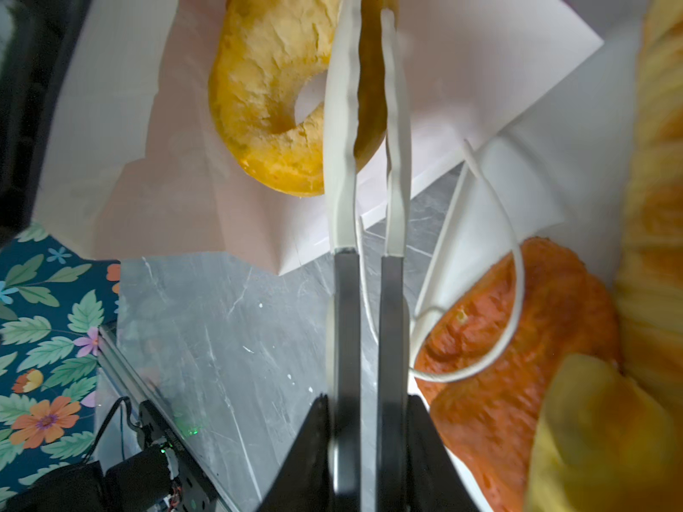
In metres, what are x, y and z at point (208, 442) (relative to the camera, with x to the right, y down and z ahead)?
(-0.162, 0.216, 0.377)

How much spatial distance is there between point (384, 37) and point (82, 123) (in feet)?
0.330

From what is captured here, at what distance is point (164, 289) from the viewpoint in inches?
16.90

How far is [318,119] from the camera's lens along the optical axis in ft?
0.405

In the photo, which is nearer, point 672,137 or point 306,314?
point 672,137

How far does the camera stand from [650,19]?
10.3 centimetres

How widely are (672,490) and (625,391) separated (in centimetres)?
2.2

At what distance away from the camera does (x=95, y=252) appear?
5.02 inches

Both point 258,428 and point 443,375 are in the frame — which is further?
point 258,428

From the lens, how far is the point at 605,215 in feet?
0.415

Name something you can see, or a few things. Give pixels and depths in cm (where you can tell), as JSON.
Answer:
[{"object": "orange pastry", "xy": [512, 354], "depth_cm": 12.3}, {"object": "golden ring-shaped fake bread", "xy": [264, 101]}]

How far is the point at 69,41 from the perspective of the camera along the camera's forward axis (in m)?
0.079

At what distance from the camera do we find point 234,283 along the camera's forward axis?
1.059ft

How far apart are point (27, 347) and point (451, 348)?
715mm

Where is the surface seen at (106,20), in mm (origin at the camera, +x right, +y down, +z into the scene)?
(-64, -60, 82)

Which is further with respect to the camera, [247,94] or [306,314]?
[306,314]

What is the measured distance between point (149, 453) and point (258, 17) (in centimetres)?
48.9

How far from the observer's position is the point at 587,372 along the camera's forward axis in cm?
8.5
